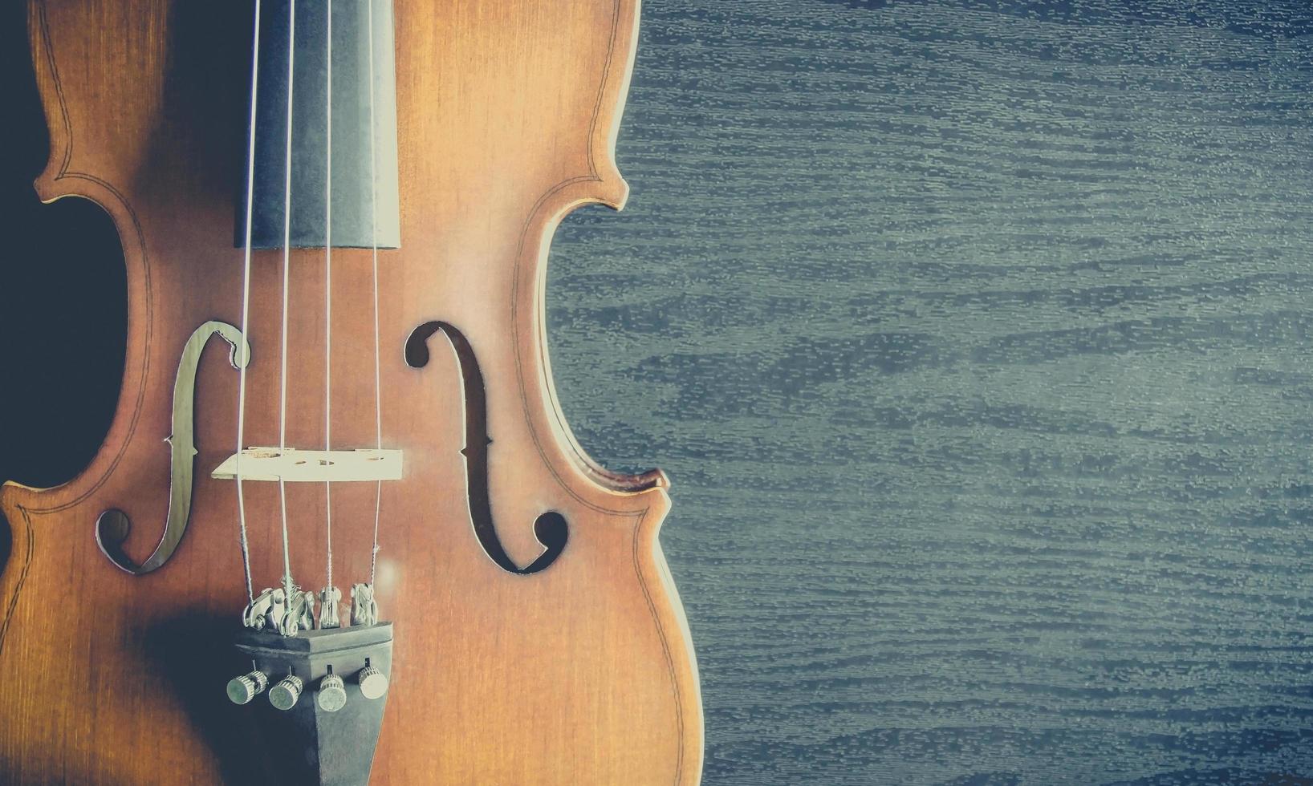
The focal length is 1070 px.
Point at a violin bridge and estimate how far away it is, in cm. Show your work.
Position in the image: (311, 464)
Edges: (210, 472), (400, 464)
Span in pixels = √((400 - 210)² + (472 - 464)²) = 190 px
True span ≈ 4.4 cm
Depth = focal length · true span / span in pixels = 1070 · 4.4 / 190 = 24.8 cm
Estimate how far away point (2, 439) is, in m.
0.318
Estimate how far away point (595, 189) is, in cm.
25.9
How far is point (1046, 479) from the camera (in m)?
0.336
